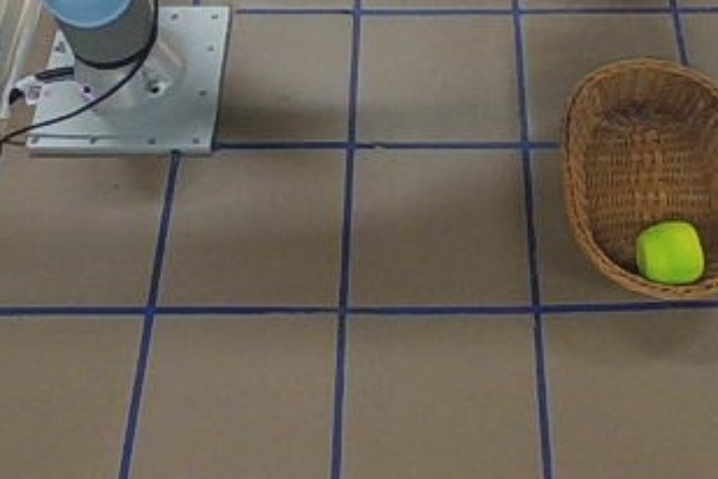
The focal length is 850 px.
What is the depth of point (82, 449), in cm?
98.4
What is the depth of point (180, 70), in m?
1.21
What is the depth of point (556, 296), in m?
1.07
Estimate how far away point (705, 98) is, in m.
1.15
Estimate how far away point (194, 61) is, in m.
1.24
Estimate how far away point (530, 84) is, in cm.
123.1
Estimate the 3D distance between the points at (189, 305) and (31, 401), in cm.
20.8
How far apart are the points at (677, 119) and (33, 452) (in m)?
0.91
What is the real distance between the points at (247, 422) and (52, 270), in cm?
33.0
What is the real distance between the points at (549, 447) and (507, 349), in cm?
12.4
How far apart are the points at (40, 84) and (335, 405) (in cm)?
63.9
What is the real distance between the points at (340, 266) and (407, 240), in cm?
9.4
